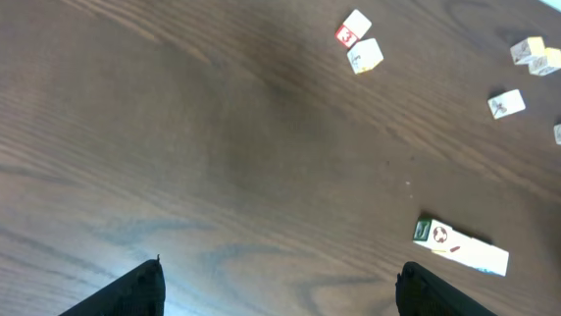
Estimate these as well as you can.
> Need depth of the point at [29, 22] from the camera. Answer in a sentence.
Relative to the camera, the point at [29, 22] sits at a depth of 34.6 centimeters.
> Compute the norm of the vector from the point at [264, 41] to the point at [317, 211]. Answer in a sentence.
Going straight from the point at [264, 41] to the point at [317, 211] covers 22.4 centimeters.
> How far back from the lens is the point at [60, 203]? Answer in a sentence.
The distance from the camera to the point at [60, 203] comes out to 31.8 centimeters.
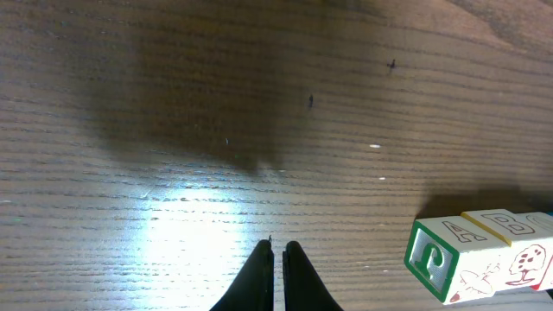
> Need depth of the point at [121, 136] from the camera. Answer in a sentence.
Relative to the camera, the point at [121, 136] sits at a depth of 10.2 centimeters.
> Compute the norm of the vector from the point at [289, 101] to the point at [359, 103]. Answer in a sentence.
Going straight from the point at [289, 101] to the point at [359, 103] covers 3.2 centimeters.
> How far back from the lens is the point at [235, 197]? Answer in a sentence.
The distance from the camera to the point at [235, 197] comes out to 12.1 centimeters.
